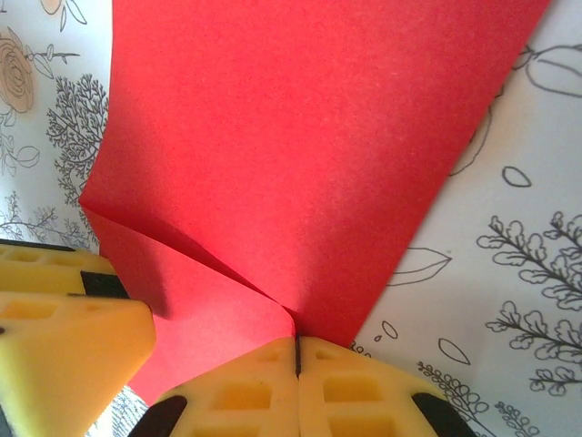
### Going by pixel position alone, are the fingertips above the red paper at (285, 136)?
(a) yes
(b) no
(b)

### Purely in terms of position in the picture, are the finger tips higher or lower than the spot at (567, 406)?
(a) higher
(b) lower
(a)

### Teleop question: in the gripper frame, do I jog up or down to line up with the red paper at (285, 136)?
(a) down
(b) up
(b)

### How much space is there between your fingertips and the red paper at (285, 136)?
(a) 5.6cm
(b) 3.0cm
(a)

